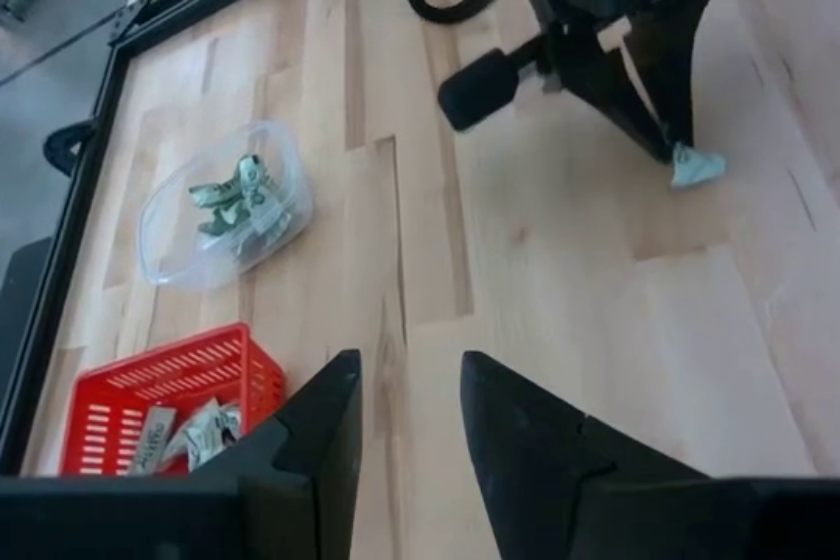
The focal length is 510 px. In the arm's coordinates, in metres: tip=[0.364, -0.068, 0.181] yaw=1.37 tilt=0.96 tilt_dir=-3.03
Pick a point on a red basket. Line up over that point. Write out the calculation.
Red basket: pixel (215, 364)
Spot straight below the gripper: (533, 491)
Offset right in the picture ≈ -0.185 m
Offset up in the picture ≈ 0.088 m
Picture right, in the arm's axes = (cos(yaw), sin(yaw)) = (cos(1.37), sin(1.37)) = (0.199, 0.980)
Picture up, in the arm's axes = (-sin(yaw), cos(yaw)) = (-0.980, 0.199)
Move = offset right · picture right + offset up · picture up = -0.185 · (0.199, 0.980) + 0.088 · (-0.980, 0.199) = (-0.123, -0.164) m
New position = tip + move = (0.364, -0.068) + (-0.123, -0.164) = (0.241, -0.232) m
Length of the move = √((-0.123)² + (-0.164)²) = 0.205 m
Already lined up (within 0.02 m)? 0.205 ≥ 0.02, so no
